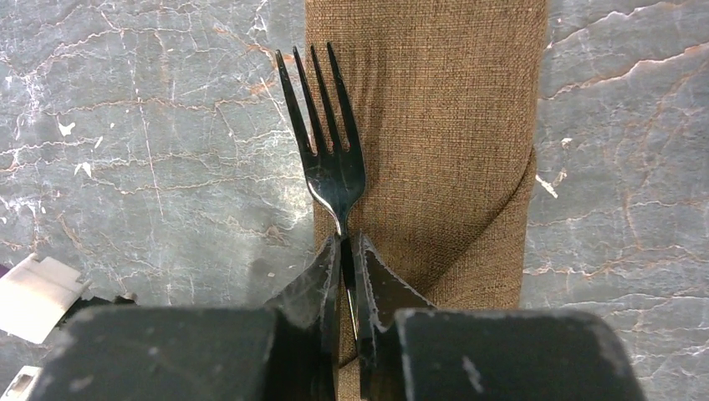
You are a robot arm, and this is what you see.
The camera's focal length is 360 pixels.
Quick one: depth of point [531, 46]?
[A] 49.7 cm
[B] 7.8 cm
[C] 14.5 cm
[D] 26.8 cm
[C] 14.5 cm
Does point [359, 189] sit beyond the 20 cm mark from the camera?
[A] Yes
[B] No
[B] No
From this vantage point, how far off is point [587, 158]?
[A] 22.8 cm
[B] 9.6 cm
[C] 14.8 cm
[D] 6.2 cm
[C] 14.8 cm
distance from camera to point [453, 264]?
[A] 15.9 cm
[B] 9.5 cm
[A] 15.9 cm
Does point [257, 28] fall at a range of less than 40 cm from the camera?
[A] Yes
[B] No
[A] Yes
distance point [453, 264] and point [531, 46]
[A] 16.8 cm
[B] 9.6 cm
[B] 9.6 cm
How far off is point [587, 158] from point [82, 73]?
[A] 25.4 cm
[B] 12.8 cm
[A] 25.4 cm
Of point [517, 220] and point [82, 73], which has the smaller depth?
[A] point [82, 73]
[B] point [517, 220]
[B] point [517, 220]
